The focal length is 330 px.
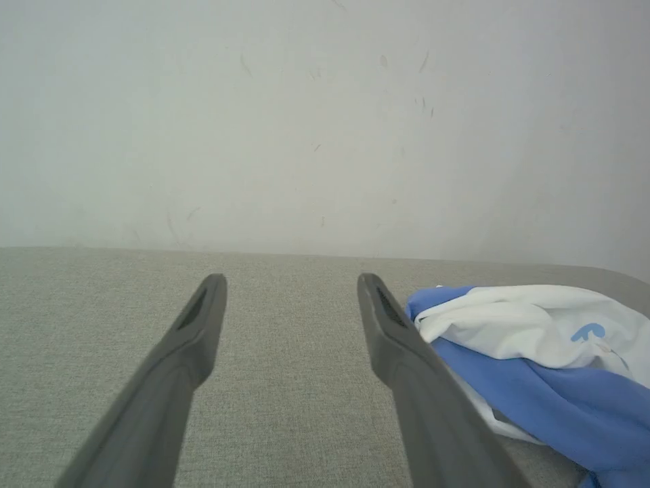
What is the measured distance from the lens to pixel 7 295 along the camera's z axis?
0.294 metres

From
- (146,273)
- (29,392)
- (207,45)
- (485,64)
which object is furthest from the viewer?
(485,64)

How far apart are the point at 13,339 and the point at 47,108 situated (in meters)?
0.358

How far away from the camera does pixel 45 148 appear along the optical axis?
0.458 meters

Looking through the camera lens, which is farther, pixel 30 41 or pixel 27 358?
pixel 30 41

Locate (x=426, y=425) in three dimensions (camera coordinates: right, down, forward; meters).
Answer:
(0.018, 0.033, 0.063)

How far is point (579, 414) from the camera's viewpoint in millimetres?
204

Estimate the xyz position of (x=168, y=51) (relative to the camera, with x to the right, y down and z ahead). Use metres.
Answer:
(-0.213, -0.262, 0.432)

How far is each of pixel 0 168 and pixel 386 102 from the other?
0.596 metres

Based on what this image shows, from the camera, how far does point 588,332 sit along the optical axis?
251 millimetres

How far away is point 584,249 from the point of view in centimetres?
76.5

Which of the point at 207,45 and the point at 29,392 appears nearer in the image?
the point at 29,392

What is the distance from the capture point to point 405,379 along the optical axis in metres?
0.073

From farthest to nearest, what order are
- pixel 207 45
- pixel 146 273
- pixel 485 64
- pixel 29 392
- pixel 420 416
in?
pixel 485 64, pixel 207 45, pixel 146 273, pixel 29 392, pixel 420 416

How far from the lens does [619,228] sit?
0.754 m

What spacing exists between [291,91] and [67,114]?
1.059 feet

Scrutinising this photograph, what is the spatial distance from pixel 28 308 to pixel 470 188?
0.658m

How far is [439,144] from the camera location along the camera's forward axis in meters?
0.574

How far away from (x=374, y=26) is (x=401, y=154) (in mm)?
198

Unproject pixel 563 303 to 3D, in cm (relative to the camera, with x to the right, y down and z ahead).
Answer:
(18.0, 4.5, 26.2)

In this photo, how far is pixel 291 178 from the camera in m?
0.555

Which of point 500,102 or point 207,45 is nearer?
point 207,45

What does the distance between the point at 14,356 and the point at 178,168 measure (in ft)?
1.134
